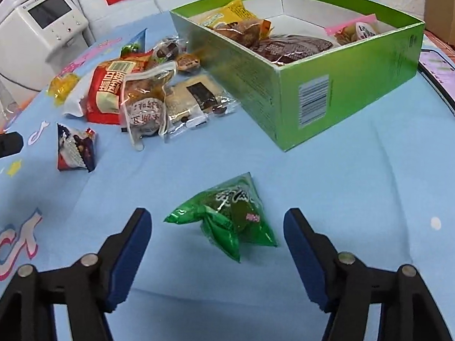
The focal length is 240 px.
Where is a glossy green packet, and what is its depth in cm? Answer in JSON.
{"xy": [229, 212], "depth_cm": 11.3}
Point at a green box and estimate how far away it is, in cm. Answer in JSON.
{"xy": [298, 100], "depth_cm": 14.0}
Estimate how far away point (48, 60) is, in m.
0.588
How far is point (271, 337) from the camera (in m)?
0.092
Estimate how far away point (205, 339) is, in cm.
9.8
